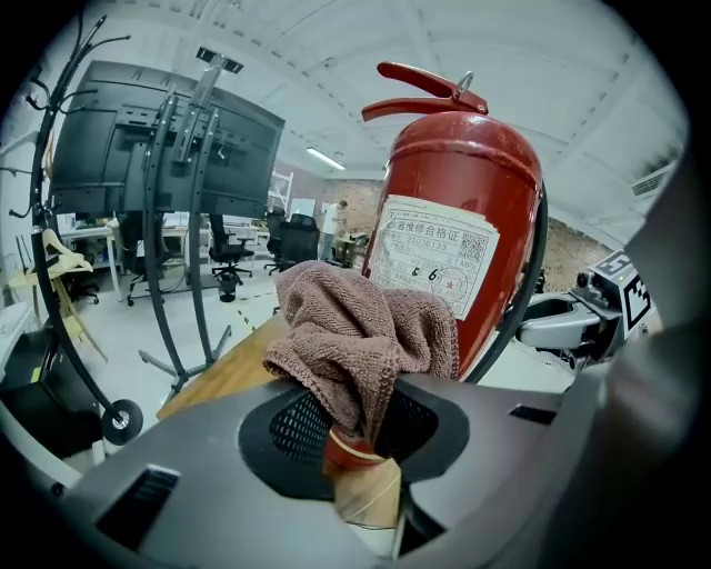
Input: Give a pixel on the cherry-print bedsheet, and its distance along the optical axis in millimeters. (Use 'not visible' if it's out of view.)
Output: not visible
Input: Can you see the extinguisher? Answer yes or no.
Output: Yes
